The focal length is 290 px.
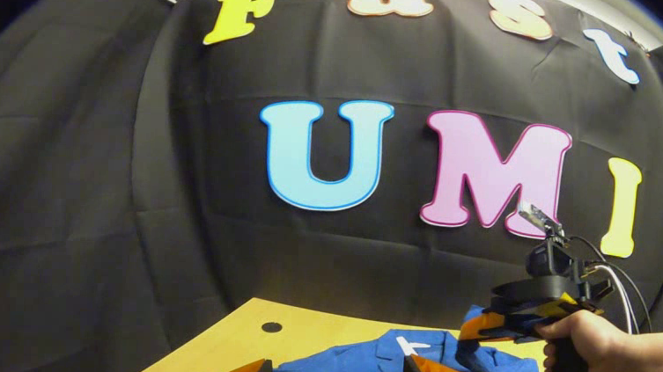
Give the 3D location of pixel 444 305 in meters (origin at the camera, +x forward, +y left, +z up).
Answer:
(0.654, -0.312, -0.356)

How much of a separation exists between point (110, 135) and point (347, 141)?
0.699m

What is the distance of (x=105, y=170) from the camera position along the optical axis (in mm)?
634

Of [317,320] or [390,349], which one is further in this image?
[317,320]

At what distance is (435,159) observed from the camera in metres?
0.636

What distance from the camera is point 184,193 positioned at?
82.7 cm

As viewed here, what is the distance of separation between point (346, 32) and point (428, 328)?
0.973m

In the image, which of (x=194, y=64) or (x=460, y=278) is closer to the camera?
(x=460, y=278)

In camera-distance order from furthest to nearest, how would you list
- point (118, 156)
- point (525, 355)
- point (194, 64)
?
point (194, 64) → point (118, 156) → point (525, 355)

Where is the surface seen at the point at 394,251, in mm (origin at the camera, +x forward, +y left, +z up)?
(692, -162, -189)

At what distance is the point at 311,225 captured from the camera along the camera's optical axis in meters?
0.754

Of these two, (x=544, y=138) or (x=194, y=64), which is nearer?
(x=544, y=138)

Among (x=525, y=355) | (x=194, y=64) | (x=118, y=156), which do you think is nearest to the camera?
(x=525, y=355)

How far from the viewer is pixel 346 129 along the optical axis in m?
0.693

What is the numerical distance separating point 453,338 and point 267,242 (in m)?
0.621

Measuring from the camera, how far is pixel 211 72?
2.624ft

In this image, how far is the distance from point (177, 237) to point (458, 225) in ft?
2.719

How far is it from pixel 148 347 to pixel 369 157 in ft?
3.178

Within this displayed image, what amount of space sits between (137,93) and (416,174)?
88.2 centimetres

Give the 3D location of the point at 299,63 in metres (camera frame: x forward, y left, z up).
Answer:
(0.716, 0.085, 0.393)

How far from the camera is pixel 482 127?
59.0 cm

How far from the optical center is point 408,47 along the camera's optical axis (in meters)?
0.629

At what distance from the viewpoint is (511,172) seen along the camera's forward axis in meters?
0.574
